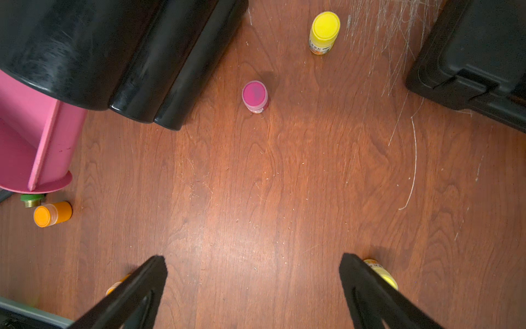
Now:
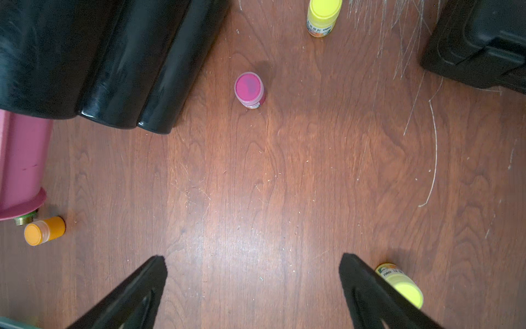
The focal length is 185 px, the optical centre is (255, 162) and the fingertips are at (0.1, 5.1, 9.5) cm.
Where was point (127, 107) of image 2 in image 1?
[148, 103]
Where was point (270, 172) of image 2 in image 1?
[269, 171]
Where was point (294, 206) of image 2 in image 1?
[289, 204]
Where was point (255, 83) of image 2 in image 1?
[260, 91]
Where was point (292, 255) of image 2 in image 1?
[285, 248]
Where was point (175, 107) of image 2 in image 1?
[187, 106]
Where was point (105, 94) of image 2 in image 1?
[132, 91]
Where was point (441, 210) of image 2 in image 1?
[418, 214]
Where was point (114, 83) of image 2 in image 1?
[139, 83]
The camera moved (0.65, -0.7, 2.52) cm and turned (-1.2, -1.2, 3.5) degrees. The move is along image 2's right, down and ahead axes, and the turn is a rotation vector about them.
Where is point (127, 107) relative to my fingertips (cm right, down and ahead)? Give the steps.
Same point in image 1: (148, 103)
Lens distortion: small
With the camera's turn undone = (148, 103) rotated by (1.2, 1.2, -3.5) degrees = (149, 106)
Parallax in x = 149 − 127 = 22 px
Pixels from centre = 149 − 255 = -106 px
Depth = (focal length × move right − pixels from centre × move ahead) / parallax = (185 × 0.65 − (-106) × 2.52) / 22 = (120.25 − (-267.12)) / 22 = 387.37 / 22 = 17.6 cm
Right of the camera ≈ -12.2 cm
Down from the camera ≈ -4.9 cm
From the fingertips = (right, down, depth) − fingertips = (-12.2, -4.9, 17.6) − (0.1, 5.1, 9.5) = (-12.3, -10.0, 8.1) cm
Would closing now pinch that exact spot? no
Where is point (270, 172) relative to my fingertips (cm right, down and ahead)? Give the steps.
Same point in image 1: (269, 171)
Lens distortion: small
With the camera's turn undone = (269, 171) rotated by (1.2, 1.2, -3.5) degrees = (273, 166)
Parallax in y = 166 − 172 = -6 px, too small to triangulate
Depth ≈ 24.5 cm
Right of the camera = (x − centre x) × depth / focal length = (270 − 255) × 24.5 / 185 = 2.0 cm
Down from the camera = (y − centre y) × depth / focal length = (172 − 162) × 24.5 / 185 = 1.3 cm
From the fingertips = (right, down, depth) − fingertips = (2.0, 1.3, 24.5) − (0.1, 5.1, 9.5) = (1.9, -3.8, 15.0) cm
Would closing now pinch that exact spot? no
